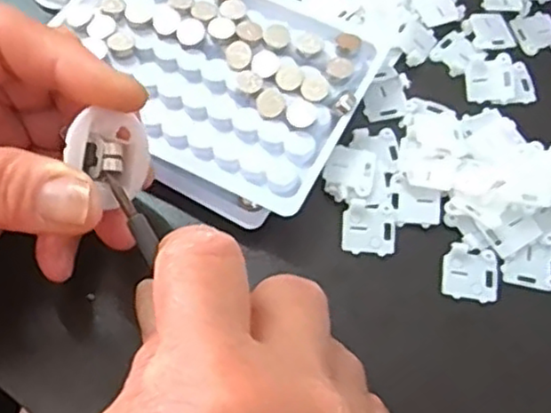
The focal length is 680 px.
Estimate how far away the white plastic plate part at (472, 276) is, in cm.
26.0
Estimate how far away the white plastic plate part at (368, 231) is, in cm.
26.7
